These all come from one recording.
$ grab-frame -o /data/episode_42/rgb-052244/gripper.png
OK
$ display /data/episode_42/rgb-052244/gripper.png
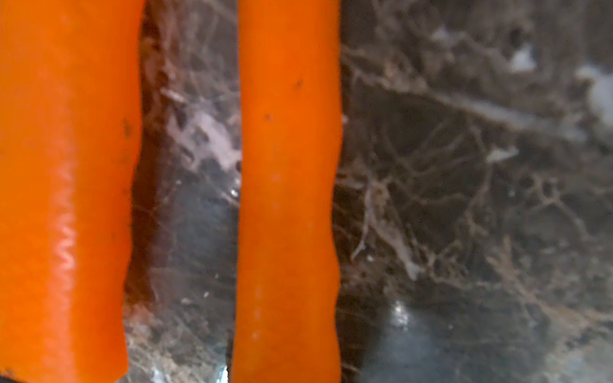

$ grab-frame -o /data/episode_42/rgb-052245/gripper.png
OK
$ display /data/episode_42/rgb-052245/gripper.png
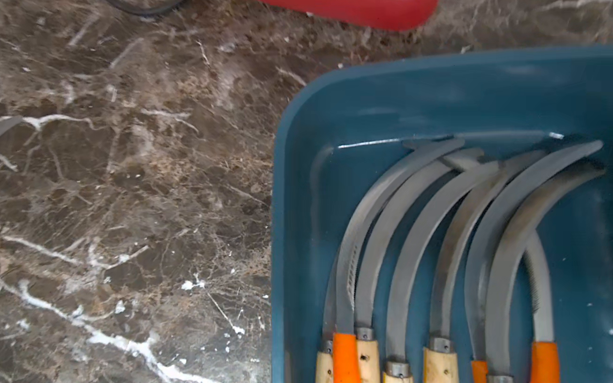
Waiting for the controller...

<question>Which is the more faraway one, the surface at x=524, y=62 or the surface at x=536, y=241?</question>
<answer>The surface at x=536, y=241.</answer>
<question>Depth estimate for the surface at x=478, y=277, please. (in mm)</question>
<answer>236 mm.</answer>
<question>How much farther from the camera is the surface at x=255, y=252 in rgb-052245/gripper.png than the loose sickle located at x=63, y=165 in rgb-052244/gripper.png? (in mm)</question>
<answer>208 mm.</answer>
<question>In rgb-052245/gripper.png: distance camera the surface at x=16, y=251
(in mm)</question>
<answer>270 mm.</answer>
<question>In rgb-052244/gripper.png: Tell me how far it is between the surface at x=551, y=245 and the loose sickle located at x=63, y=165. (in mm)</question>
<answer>99 mm.</answer>
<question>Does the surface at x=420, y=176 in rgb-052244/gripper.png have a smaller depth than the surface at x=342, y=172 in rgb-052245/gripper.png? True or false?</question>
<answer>True.</answer>
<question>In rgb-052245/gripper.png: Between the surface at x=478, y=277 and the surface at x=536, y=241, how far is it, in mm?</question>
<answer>50 mm.</answer>
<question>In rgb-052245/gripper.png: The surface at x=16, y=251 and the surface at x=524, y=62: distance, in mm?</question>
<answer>423 mm.</answer>
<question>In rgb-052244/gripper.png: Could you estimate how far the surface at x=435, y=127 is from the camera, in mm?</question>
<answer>66 mm.</answer>
